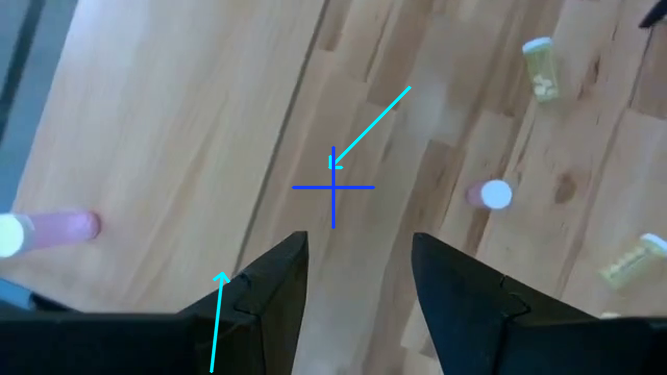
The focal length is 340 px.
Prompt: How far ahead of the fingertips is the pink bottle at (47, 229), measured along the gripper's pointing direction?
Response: 98 millimetres

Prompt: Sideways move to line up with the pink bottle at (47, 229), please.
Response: 198 millimetres left

